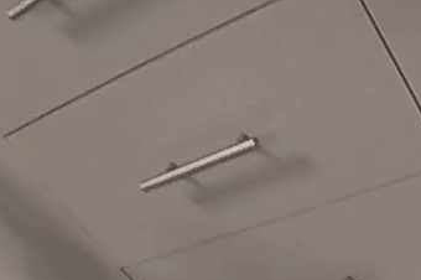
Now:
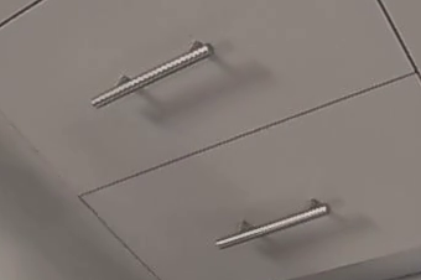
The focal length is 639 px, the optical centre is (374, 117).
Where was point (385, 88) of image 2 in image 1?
[419, 177]
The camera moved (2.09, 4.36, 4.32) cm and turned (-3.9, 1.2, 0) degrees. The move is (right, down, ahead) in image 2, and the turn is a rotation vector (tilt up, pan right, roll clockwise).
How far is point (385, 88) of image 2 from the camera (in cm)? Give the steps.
Same point in image 1: (419, 177)
Lens distortion: small
With the camera's turn undone = (419, 177) rotated by (3.9, -1.2, 0) degrees = (405, 133)
Disparity in y = 133 − 88 = 45 px
Pixels from centre = 133 − 117 = 16 px
Depth = (focal length × move down − pixels from centre × move ahead) / disparity = (639 × 4.36 − 16 × 4.32) / 45 = (2786.04 − 69.12) / 45 = 2716.92 / 45 = 60.4 cm
